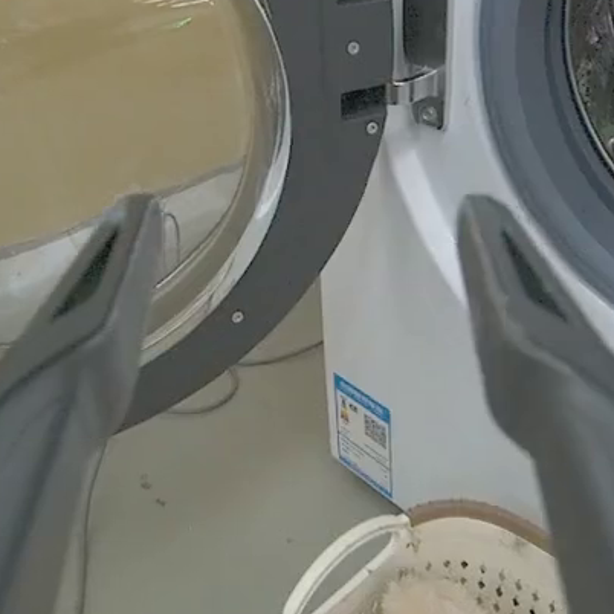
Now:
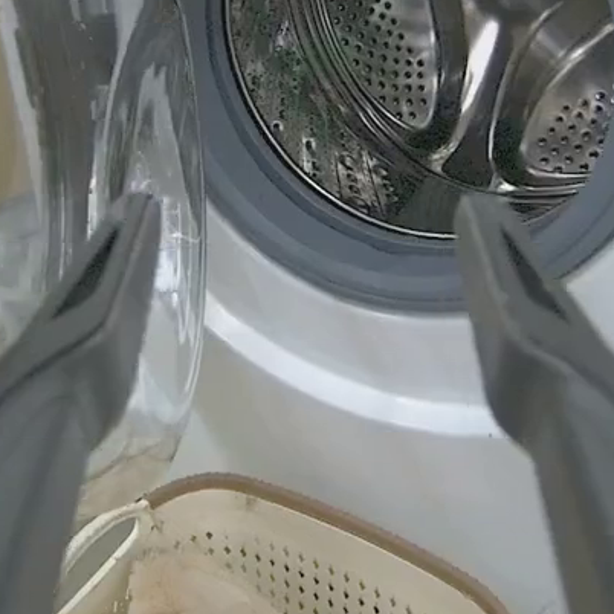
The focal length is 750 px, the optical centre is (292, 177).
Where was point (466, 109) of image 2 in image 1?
out of view
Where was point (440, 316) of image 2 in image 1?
out of view
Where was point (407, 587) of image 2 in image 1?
out of view
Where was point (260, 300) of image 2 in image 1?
hidden
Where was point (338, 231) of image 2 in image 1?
out of view
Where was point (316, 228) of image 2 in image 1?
out of view
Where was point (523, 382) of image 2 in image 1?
on the gripper
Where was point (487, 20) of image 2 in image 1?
out of view
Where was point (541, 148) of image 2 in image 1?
out of view
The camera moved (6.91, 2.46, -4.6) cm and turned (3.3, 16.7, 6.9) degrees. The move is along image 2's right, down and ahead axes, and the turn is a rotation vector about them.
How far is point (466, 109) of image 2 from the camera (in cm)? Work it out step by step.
In image 1: out of view, so can't triangulate
Depth by eye ≈ 83.0 cm
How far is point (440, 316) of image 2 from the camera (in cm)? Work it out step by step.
In image 1: out of view, so can't triangulate
Depth by eye ≈ 48.9 cm
